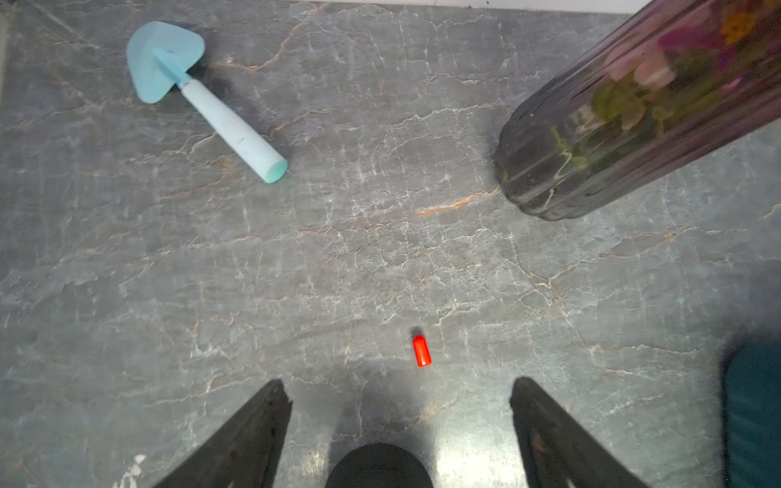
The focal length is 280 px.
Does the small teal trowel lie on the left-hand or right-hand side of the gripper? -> Left, no doubt.
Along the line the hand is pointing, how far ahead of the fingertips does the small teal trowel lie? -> Looks like 22.1 centimetres.
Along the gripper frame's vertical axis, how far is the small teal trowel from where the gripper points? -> Around 12.0 centimetres up, I think.
